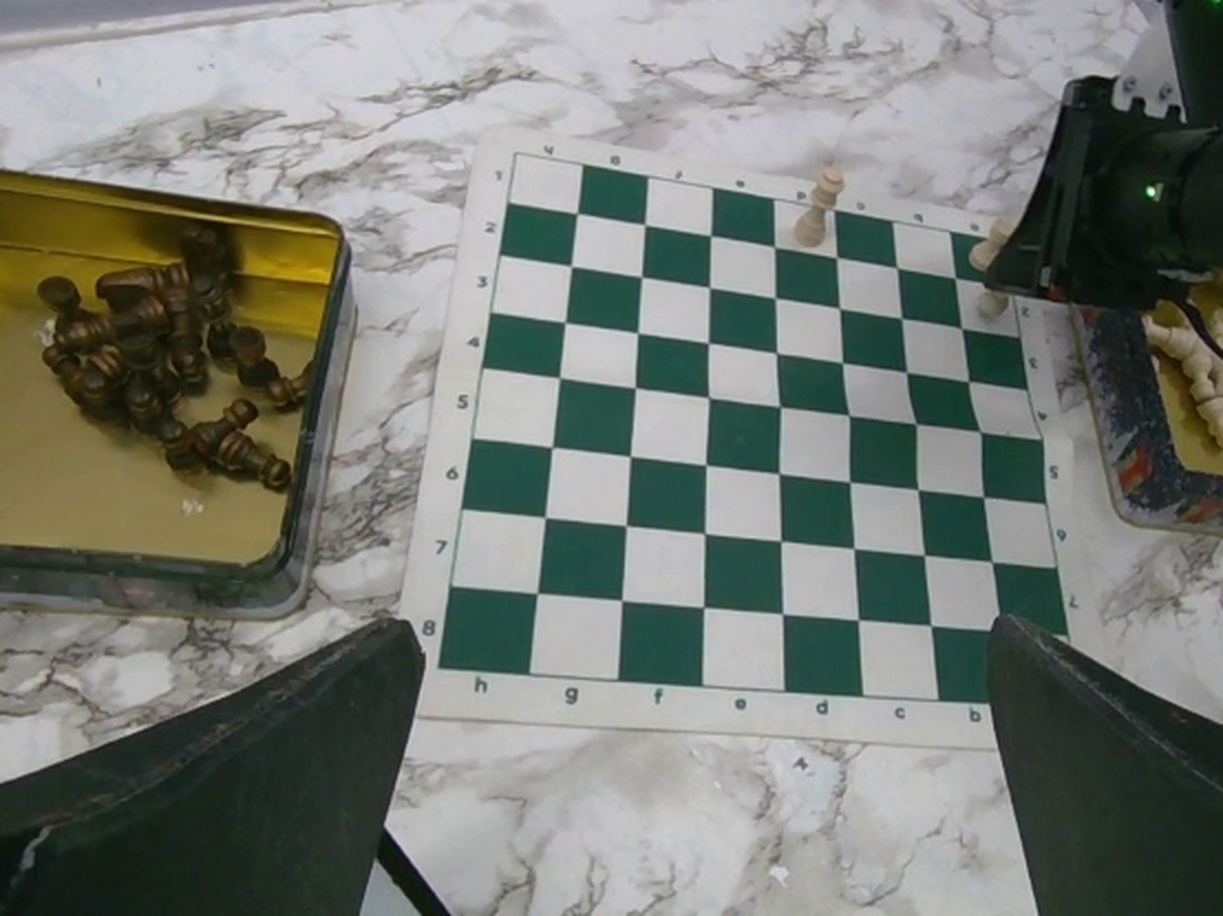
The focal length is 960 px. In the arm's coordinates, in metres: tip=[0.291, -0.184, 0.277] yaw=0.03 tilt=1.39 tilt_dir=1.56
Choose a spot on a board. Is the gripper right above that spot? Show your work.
Board: pixel (740, 484)
Where the gripper would land: (561, 893)
Error right in the image ≈ 0.070 m
Error up in the image ≈ 0.189 m
Image right, in the arm's axes = (cos(yaw), sin(yaw)) = (cos(0.03), sin(0.03)) = (1.000, 0.030)
Image up, in the arm's axes = (-sin(yaw), cos(yaw)) = (-0.030, 1.000)
Move = error right × image right + error up × image up = 0.070 × (1.000, 0.030) + 0.189 × (-0.030, 1.000) = (0.064, 0.191) m
Target = tip + move = (0.291, -0.184) + (0.064, 0.191) = (0.355, 0.007) m
Distance to move = √(0.064² + 0.191²) = 0.201 m
Lined up (within 0.02 m)? 0.201 ≥ 0.02, so no
